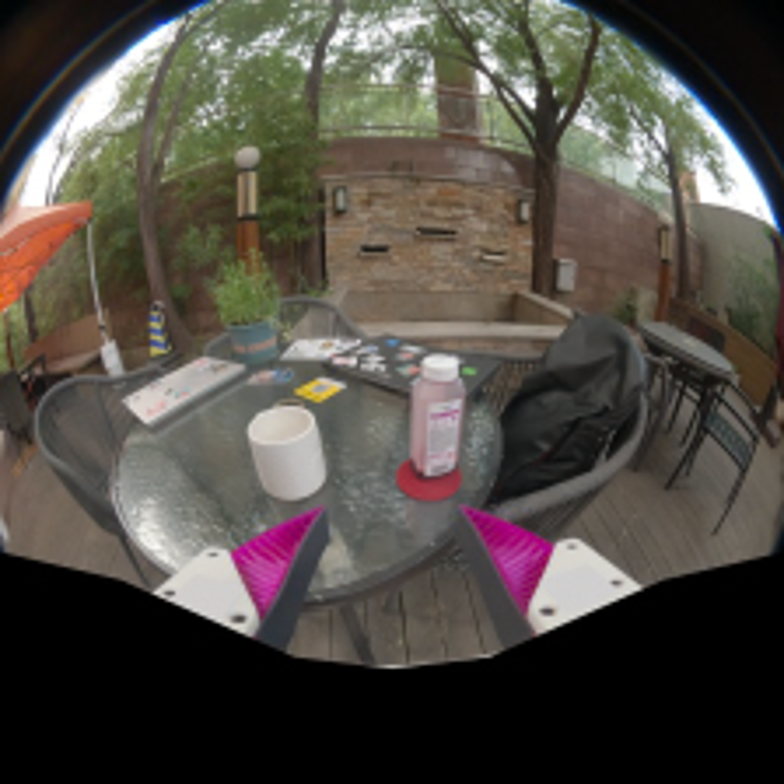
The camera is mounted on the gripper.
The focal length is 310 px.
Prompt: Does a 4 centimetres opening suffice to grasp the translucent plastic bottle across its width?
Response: no

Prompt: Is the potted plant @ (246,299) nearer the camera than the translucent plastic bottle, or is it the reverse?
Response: the translucent plastic bottle

